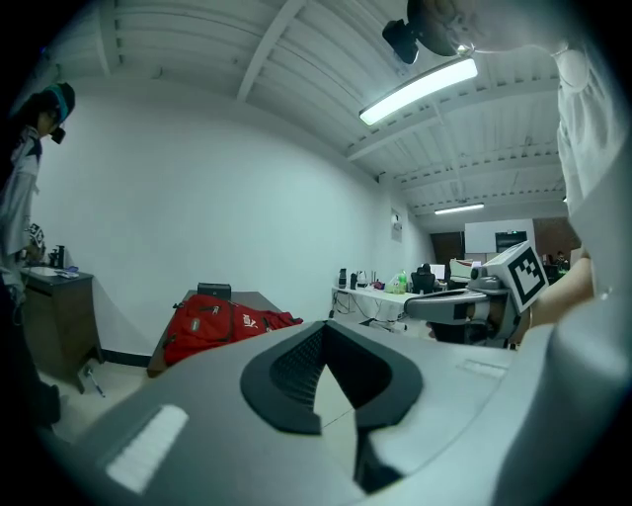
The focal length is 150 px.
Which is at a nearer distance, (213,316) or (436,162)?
(213,316)

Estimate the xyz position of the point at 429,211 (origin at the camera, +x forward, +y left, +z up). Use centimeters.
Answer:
(364.3, -319.1, 115.3)

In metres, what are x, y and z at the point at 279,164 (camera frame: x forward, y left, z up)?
(1.427, 0.405, 0.930)

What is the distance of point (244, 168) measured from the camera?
1.20 meters

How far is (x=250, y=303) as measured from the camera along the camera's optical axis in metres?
0.92

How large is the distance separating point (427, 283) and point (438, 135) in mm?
2591

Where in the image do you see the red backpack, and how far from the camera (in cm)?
(219,323), 40.6 cm

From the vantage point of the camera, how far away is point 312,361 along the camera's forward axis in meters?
0.09

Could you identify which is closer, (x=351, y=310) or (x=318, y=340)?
(x=318, y=340)

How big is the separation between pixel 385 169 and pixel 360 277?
2135 mm

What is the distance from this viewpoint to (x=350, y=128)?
1.70 meters

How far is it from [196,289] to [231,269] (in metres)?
0.33

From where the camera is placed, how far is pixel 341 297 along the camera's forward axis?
1.85 m

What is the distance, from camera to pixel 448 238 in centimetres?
390.0

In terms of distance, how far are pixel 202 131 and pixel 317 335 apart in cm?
177.5

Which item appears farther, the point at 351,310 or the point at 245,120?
the point at 351,310

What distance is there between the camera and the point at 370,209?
2430mm

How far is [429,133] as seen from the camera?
4.918 ft
